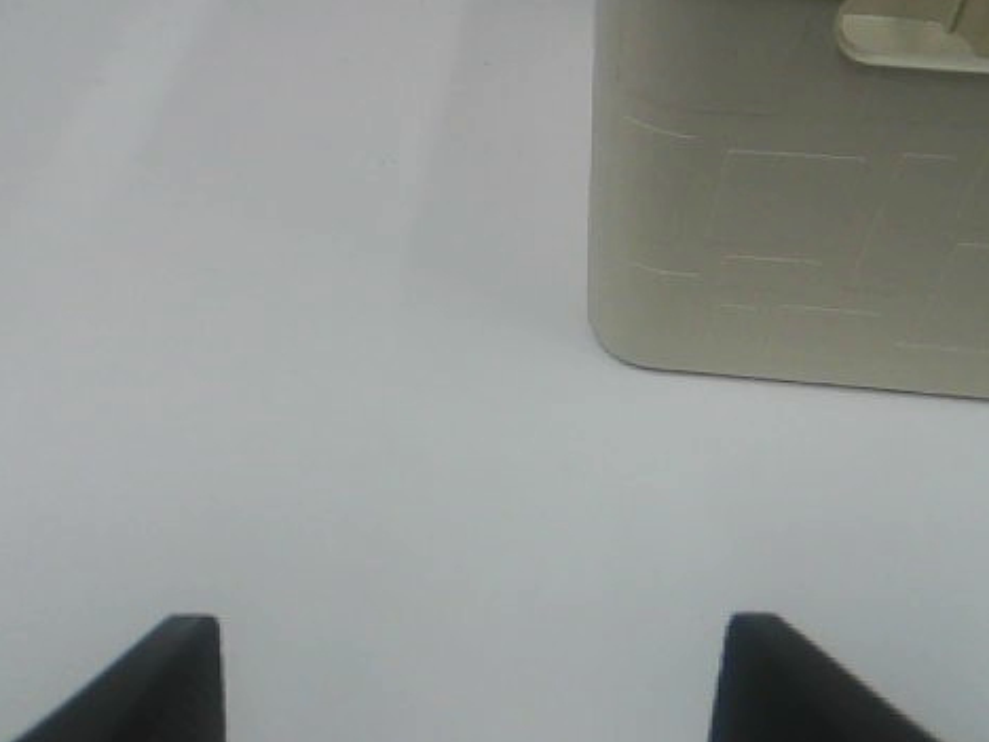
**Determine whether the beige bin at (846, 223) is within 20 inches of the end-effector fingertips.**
yes

